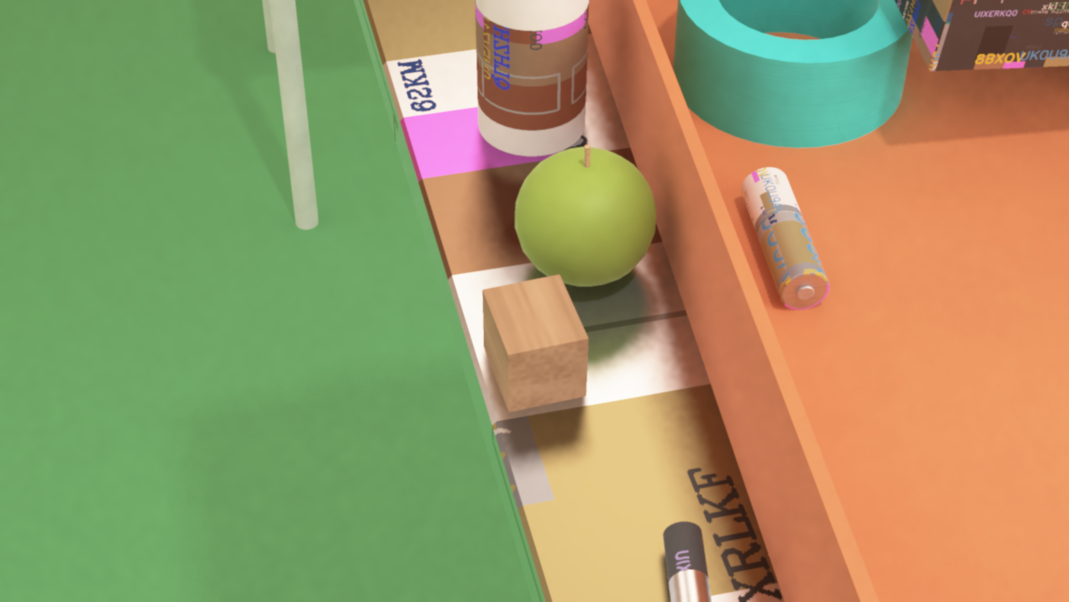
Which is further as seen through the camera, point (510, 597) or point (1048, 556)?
point (510, 597)

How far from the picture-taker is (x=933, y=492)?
66.0 centimetres

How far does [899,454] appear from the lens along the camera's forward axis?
67.4 cm

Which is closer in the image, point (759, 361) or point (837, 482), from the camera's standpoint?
point (759, 361)

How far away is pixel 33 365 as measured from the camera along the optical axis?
1.981 m

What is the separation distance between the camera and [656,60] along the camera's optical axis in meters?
0.739

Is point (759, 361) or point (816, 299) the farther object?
point (816, 299)

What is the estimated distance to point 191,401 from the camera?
1.941m

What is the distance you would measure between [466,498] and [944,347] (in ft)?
3.820

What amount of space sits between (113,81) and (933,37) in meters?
1.793

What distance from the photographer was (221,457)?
1882 mm

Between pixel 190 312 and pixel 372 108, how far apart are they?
1.432 ft

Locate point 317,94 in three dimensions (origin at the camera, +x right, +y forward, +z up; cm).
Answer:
(-29.2, 235.7, 27.8)

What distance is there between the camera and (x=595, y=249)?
713 millimetres

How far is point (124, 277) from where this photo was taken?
208.9 cm

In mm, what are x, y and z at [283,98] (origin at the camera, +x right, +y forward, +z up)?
(-290, 2023, 233)
